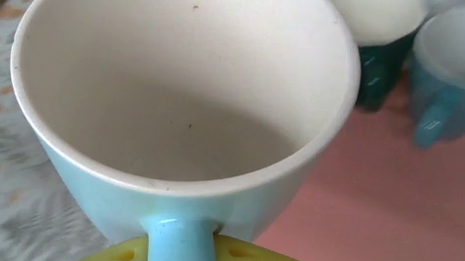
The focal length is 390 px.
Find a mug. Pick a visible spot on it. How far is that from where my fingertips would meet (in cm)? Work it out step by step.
Where the fingertips would meet: pixel (180, 254), depth ≈ 9.3 cm
Mug: pixel (449, 64), depth ≈ 33.3 cm
Ahead = object depth - fingertip depth = 33.3 - 9.3 = 24.0 cm
Right of the fingertips ≈ 23.9 cm
Down from the fingertips ≈ -7.4 cm
Total distance = sqrt(ahead^2 + right^2 + down^2) = sqrt(24.0^2 + 23.9^2 + (-7.4)^2) = 34.7 cm
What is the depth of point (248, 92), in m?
0.134
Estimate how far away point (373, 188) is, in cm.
34.8
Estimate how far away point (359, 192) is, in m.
0.349
